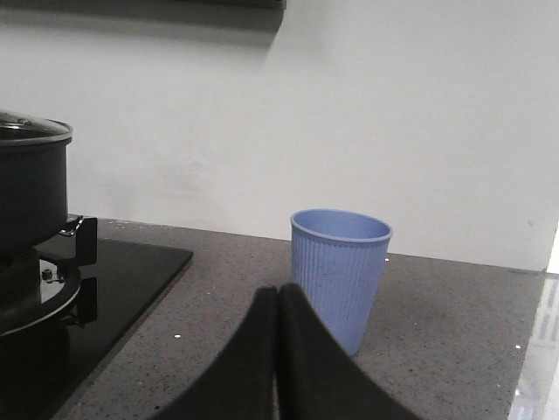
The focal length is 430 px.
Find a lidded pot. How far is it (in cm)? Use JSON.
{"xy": [31, 179], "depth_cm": 32.6}
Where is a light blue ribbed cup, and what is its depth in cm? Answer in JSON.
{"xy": [340, 275], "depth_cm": 31.3}
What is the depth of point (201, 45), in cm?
57.4
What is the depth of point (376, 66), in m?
0.55
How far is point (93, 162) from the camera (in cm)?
61.9
